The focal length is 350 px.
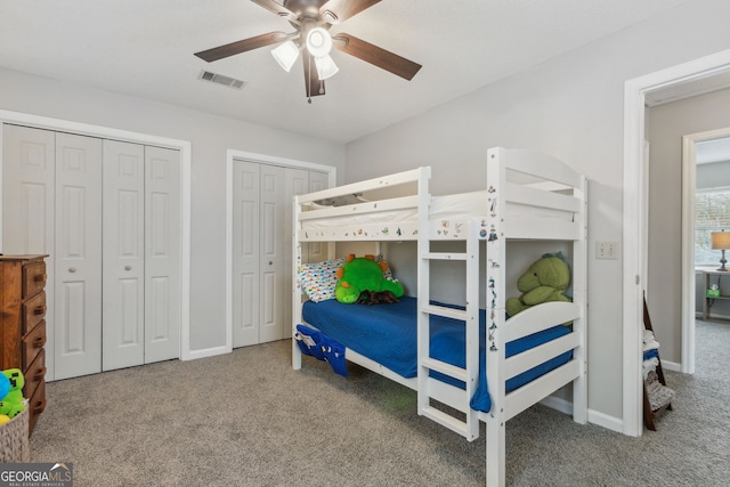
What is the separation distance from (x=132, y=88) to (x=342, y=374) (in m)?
2.76

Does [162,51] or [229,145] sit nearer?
[162,51]

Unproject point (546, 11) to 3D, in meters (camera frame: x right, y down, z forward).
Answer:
(0.97, -1.23, 1.84)

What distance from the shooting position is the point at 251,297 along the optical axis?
3631 millimetres

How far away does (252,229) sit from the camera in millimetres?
3627

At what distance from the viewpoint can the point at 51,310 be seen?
266 cm

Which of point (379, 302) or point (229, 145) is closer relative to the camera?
point (379, 302)

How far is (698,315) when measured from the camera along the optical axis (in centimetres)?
470

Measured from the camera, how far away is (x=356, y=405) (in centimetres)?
231

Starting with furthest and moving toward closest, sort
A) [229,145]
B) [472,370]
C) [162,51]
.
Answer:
[229,145]
[162,51]
[472,370]

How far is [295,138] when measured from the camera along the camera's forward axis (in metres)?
3.83

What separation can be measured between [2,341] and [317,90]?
86.1 inches

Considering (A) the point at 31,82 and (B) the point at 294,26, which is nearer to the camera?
(B) the point at 294,26

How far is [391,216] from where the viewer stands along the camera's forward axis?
211 cm

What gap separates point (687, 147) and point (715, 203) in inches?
127

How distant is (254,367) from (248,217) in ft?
4.93

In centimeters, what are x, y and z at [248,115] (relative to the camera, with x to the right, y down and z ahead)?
(-113, -123, 334)

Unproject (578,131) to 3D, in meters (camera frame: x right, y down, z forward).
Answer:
(1.34, -0.70, 2.16)

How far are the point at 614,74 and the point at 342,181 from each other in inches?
111

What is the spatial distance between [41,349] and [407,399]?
2361 millimetres

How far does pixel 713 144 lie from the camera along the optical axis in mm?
3945

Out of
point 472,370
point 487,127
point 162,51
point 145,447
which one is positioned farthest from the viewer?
point 487,127

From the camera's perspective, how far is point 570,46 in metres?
2.15
